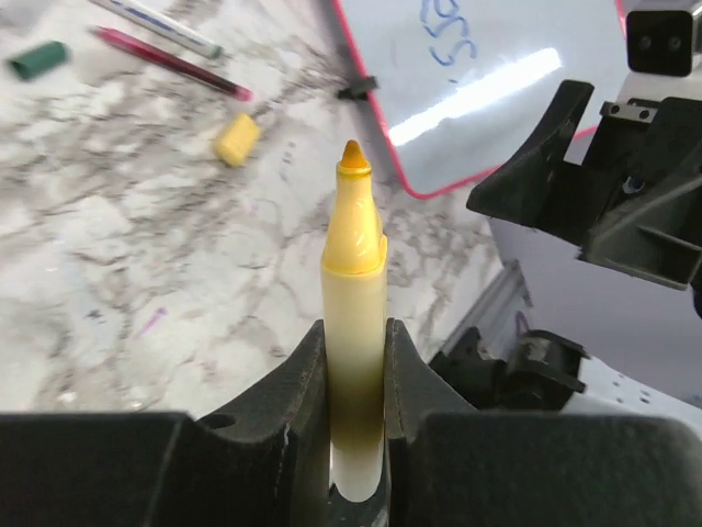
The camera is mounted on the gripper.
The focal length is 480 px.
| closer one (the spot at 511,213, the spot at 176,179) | The spot at 511,213 |
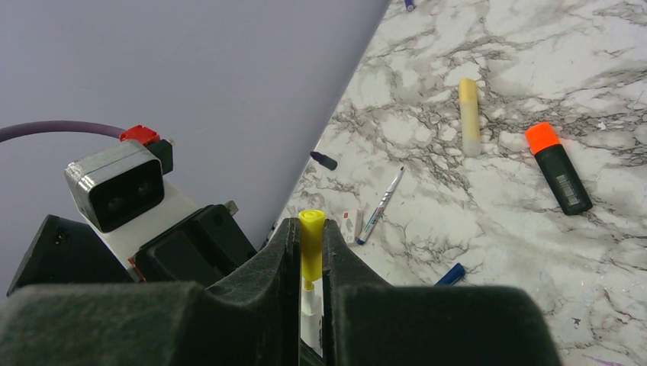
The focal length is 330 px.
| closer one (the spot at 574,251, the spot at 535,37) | The spot at 574,251 |
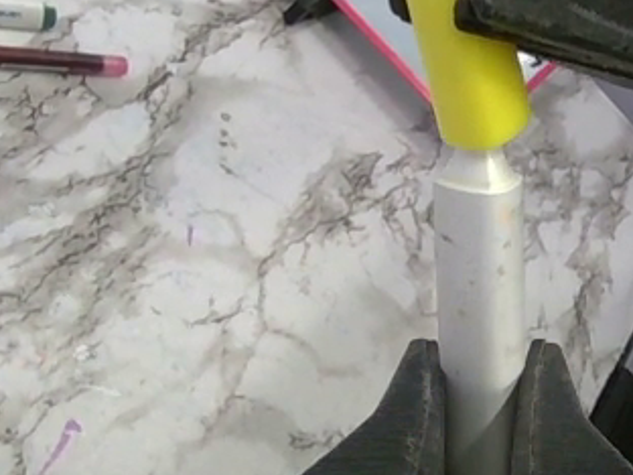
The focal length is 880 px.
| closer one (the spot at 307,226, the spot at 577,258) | The spot at 307,226 |
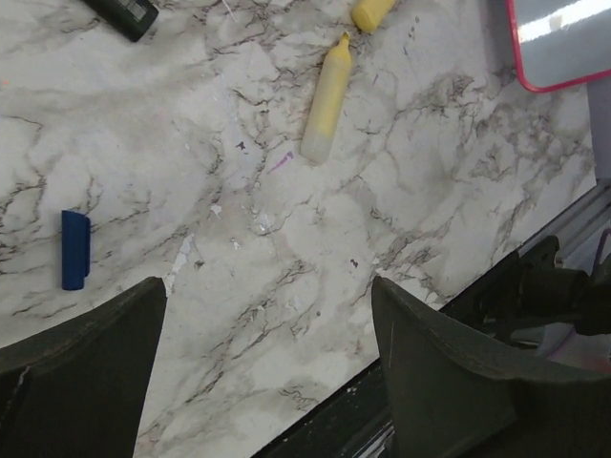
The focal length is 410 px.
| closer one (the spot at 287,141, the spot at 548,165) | The spot at 287,141 |
